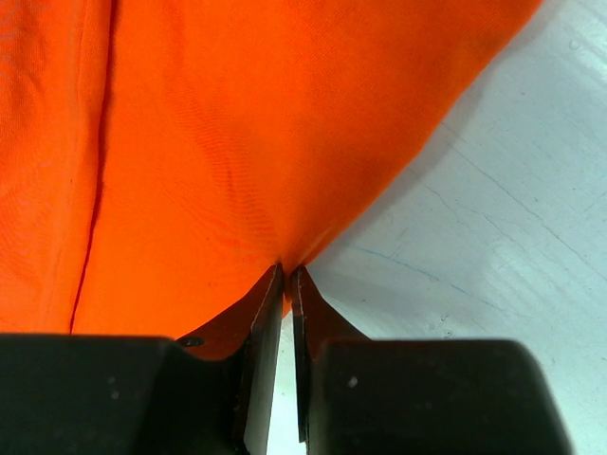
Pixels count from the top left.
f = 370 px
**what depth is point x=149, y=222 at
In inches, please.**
7

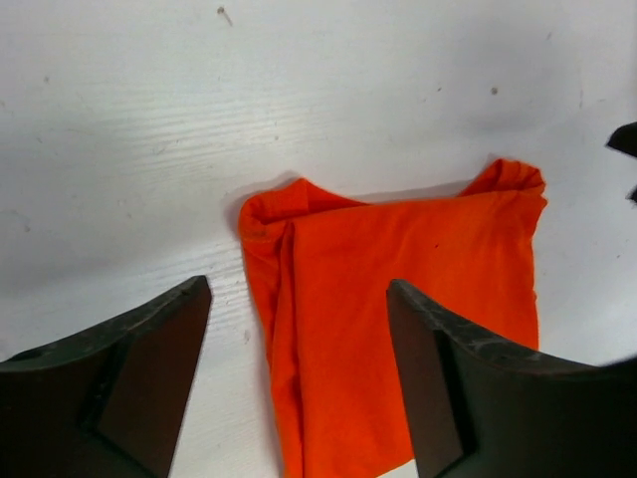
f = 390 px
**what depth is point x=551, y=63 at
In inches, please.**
12

